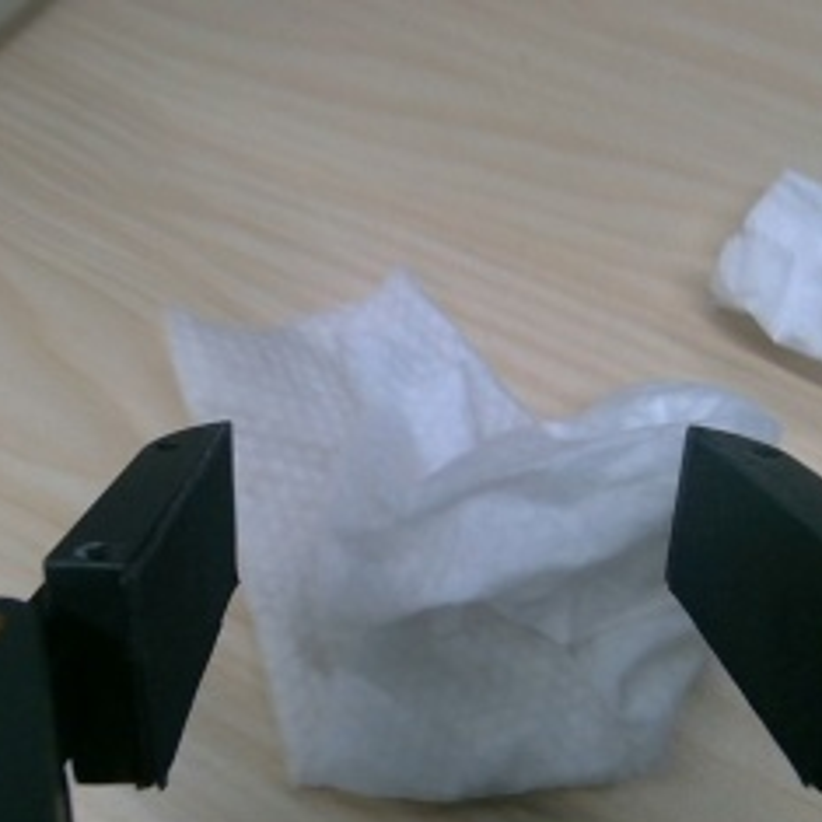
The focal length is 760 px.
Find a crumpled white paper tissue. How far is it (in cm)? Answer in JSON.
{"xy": [463, 561], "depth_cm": 11.0}
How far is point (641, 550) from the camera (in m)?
0.098
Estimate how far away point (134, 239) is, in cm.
17.5
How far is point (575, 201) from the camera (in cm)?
18.2
